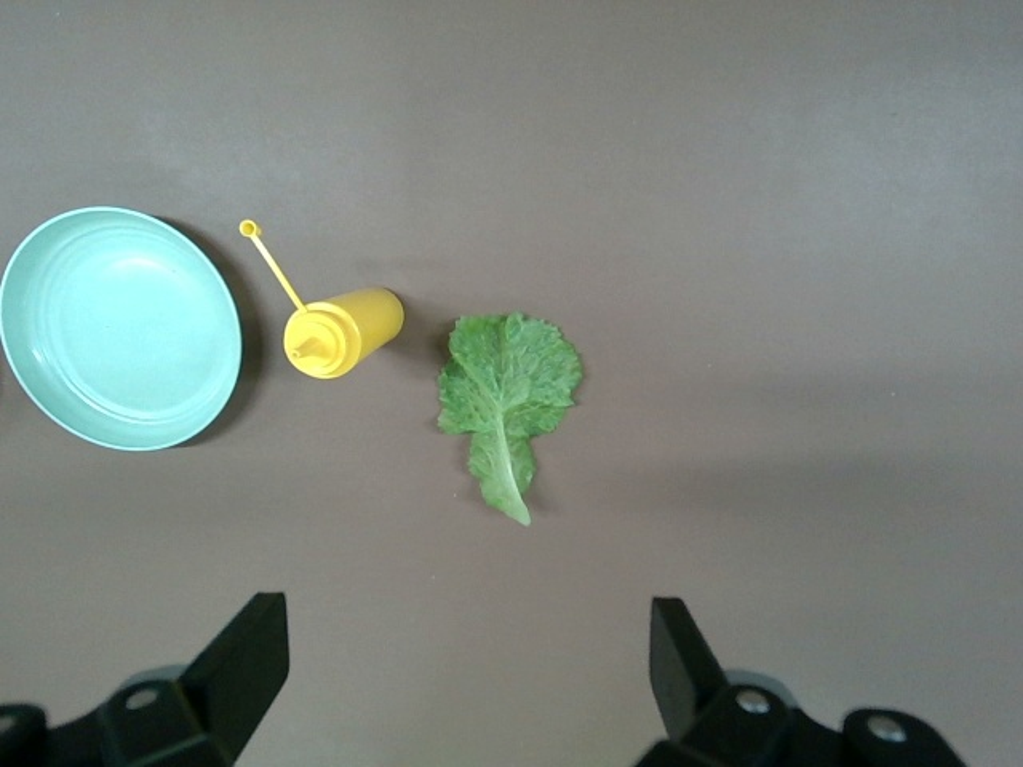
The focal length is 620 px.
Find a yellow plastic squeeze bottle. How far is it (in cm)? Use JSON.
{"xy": [331, 334], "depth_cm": 36.3}
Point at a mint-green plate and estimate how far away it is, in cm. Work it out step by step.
Position in the image: (119, 318)
Opposite edges: (120, 210), (120, 448)
Apparent size = 448 - 210 = 238 px
Physical size ≈ 19.6 cm
Distance from the camera = focal length · physical size / apparent size = 620 · 19.6 / 238 = 51.1 cm
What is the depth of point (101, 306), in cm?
51.1
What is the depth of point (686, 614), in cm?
13.4
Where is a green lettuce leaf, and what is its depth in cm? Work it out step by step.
Position in the image: (513, 374)
Opposite edges: (473, 475), (529, 319)
Apparent size = √((529 - 473)² + (475 - 319)²) = 166 px
Physical size ≈ 13.8 cm
Distance from the camera = focal length · physical size / apparent size = 620 · 13.8 / 166 = 51.5 cm
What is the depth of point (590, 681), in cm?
57.9
